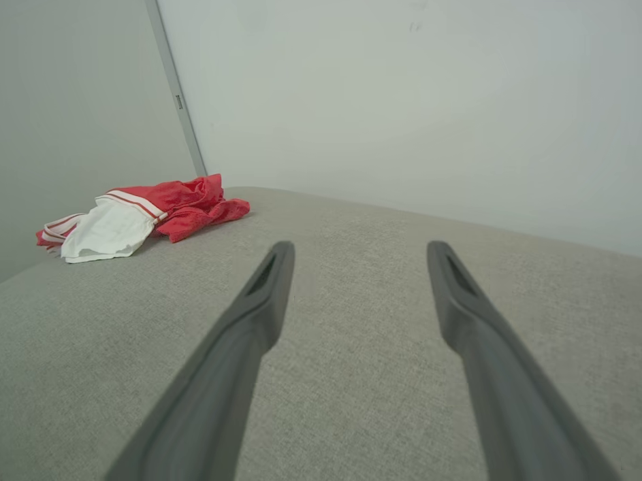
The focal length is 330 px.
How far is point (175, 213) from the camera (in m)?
0.448
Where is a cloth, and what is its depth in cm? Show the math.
Pixel: (173, 207)
Edges: (42, 245), (223, 192)
Size in the image = sqrt((223 - 42)^2 + (245 - 192)^2) = 189 px
Actual size: about 27.0 cm
Depth = focal length * actual size / size in the image = 330 * 27.0 / 189 = 47.1 cm
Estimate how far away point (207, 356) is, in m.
0.069
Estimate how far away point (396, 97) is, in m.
0.600
